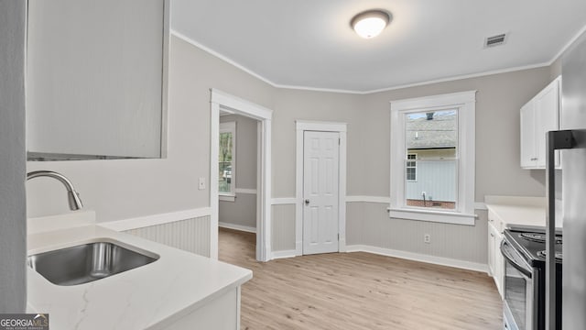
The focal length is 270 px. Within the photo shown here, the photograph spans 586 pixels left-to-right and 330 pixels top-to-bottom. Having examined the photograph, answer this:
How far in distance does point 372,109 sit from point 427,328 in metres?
3.05

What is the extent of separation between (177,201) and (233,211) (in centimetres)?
332

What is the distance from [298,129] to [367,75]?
4.01ft

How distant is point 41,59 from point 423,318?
291 cm

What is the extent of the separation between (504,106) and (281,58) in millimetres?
2860

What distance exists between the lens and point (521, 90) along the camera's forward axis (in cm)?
330

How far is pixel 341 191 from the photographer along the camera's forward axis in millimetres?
4250

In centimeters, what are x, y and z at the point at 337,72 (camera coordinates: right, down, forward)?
(59, -122, 357)

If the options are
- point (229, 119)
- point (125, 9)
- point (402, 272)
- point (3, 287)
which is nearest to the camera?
point (3, 287)

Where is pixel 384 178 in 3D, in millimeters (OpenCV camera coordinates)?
(1415, 206, 4184)

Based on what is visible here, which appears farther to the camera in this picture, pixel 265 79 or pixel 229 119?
pixel 229 119

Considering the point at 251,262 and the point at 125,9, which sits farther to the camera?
the point at 251,262

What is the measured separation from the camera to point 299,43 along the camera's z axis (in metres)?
2.77

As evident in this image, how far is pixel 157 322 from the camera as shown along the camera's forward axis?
72cm

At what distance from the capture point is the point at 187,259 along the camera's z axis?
1.18m

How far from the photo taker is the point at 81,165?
1.88 meters

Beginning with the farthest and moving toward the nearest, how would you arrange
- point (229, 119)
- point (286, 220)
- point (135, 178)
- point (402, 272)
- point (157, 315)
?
point (229, 119)
point (286, 220)
point (402, 272)
point (135, 178)
point (157, 315)

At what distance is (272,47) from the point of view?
2857 millimetres

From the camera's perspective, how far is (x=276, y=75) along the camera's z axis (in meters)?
3.68

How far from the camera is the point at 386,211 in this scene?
4148 mm

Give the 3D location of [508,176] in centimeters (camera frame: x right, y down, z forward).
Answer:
(269, 14, 336)

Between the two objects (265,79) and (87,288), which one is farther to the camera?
(265,79)

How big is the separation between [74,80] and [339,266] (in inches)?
141
